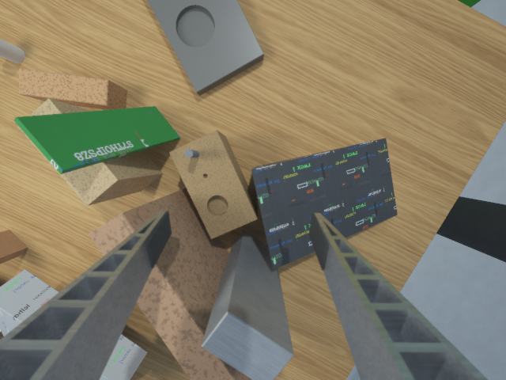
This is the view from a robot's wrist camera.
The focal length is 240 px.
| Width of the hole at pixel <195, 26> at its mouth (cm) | 4 |
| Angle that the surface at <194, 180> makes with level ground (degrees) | 0 |
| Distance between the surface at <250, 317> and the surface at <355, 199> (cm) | 18 |
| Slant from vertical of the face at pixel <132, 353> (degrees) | 31 |
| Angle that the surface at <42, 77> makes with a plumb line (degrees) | 90 |
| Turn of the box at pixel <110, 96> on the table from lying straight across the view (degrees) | 7 |
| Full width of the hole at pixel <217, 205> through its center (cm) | 2 |
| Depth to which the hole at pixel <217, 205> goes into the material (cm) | 1 |
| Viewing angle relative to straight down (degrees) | 7 |
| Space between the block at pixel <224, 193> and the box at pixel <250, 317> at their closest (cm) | 2 |
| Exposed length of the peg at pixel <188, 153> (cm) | 2 |
